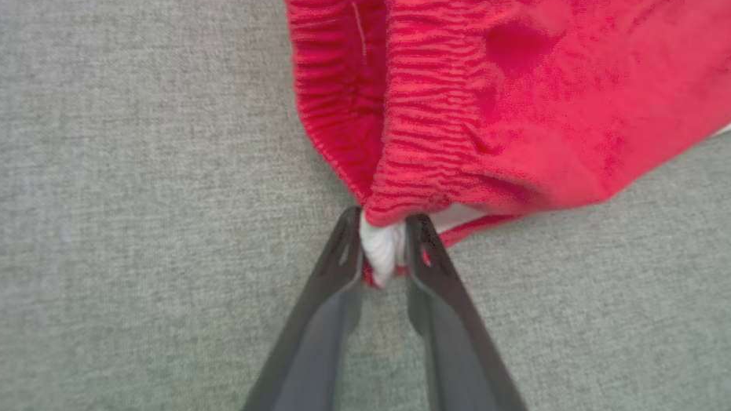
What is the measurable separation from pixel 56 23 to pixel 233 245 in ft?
0.296

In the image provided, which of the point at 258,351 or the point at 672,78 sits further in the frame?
the point at 672,78

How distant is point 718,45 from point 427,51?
0.138 metres

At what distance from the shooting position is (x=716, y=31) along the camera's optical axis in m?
0.139

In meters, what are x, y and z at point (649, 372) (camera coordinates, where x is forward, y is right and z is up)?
(0.117, 0.089, -0.053)

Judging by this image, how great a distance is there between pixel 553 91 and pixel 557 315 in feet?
0.228

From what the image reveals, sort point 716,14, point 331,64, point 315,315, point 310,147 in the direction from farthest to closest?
point 716,14
point 310,147
point 331,64
point 315,315

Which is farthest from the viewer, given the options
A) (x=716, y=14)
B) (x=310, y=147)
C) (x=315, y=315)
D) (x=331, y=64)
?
(x=716, y=14)

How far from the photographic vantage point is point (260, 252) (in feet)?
0.344

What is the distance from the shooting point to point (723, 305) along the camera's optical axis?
0.128 meters

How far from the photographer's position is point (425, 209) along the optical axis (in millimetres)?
89

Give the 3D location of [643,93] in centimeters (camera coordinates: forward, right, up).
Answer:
(12.7, 9.6, 3.9)

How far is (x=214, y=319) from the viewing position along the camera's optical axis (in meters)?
0.099

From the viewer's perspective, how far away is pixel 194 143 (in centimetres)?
11.0

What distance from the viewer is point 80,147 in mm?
104

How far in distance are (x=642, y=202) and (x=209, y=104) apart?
0.147 metres

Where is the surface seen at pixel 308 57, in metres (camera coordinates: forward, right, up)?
(0.091, -0.013, 0.035)

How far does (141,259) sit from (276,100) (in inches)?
2.29

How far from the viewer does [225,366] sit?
97 mm

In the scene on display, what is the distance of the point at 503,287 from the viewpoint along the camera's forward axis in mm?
114

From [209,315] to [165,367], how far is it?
15 millimetres

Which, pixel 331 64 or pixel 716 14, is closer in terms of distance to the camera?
pixel 331 64

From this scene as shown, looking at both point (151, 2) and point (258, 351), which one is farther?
point (151, 2)
